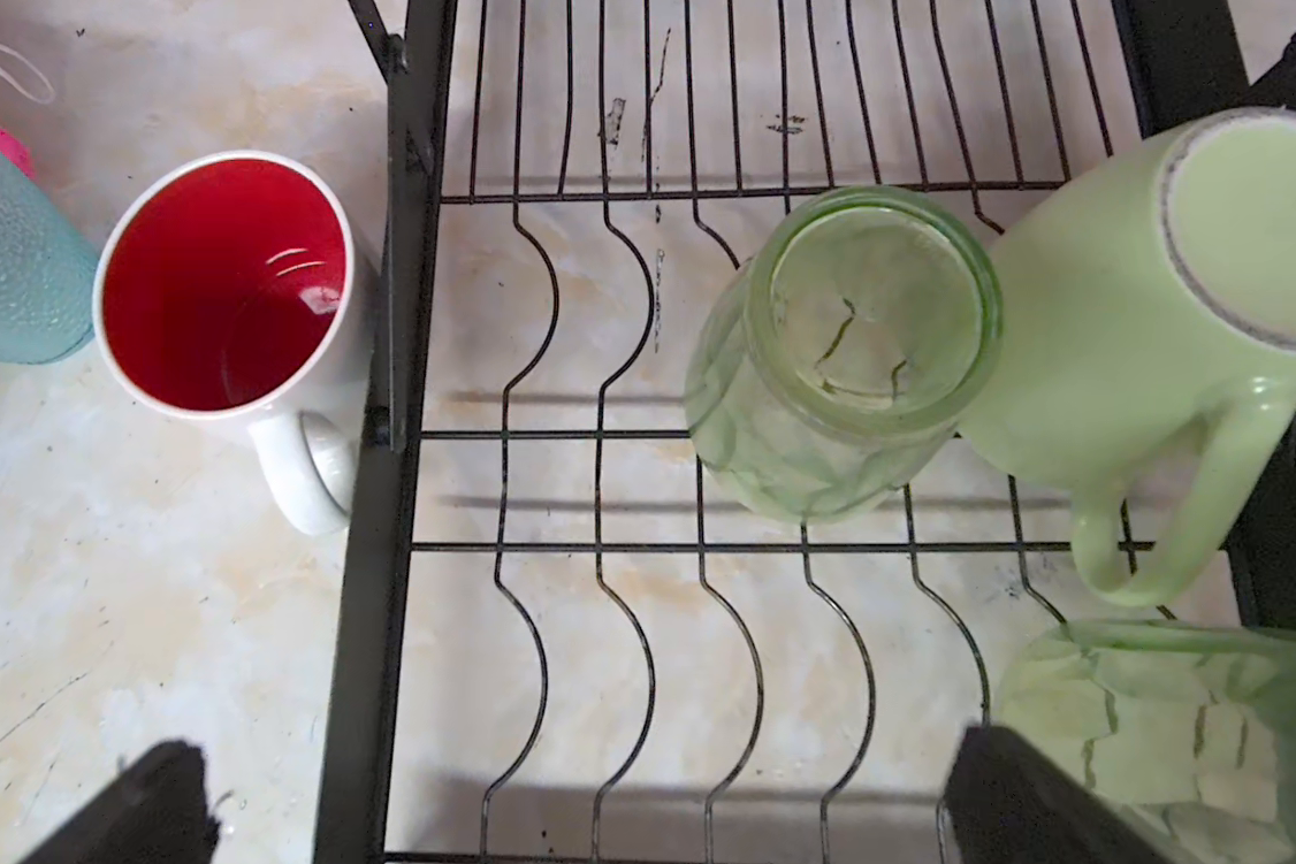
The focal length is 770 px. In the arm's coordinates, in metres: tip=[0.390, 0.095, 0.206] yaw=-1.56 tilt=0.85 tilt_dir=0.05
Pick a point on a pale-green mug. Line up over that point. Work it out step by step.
Pale-green mug: pixel (1183, 307)
Where the gripper would land: (606, 736)
Error right in the image ≈ 0.134 m
Error up in the image ≈ 0.089 m
Image right, in the arm's axes = (cos(yaw), sin(yaw)) = (cos(-1.56), sin(-1.56)) = (0.011, -1.000)
Image up, in the arm's axes = (-sin(yaw), cos(yaw)) = (1.000, 0.011)
Move = error right · image right + error up · image up = 0.134 · (0.011, -1.000) + 0.089 · (1.000, 0.011) = (0.090, -0.133) m
Goal = tip + move = (0.390, 0.095) + (0.090, -0.133) = (0.480, -0.038) m
Distance to move = √(0.090² + (-0.133)²) = 0.161 m
Lined up before moving (within 0.02 m)? 0.161 ≥ 0.02, so no
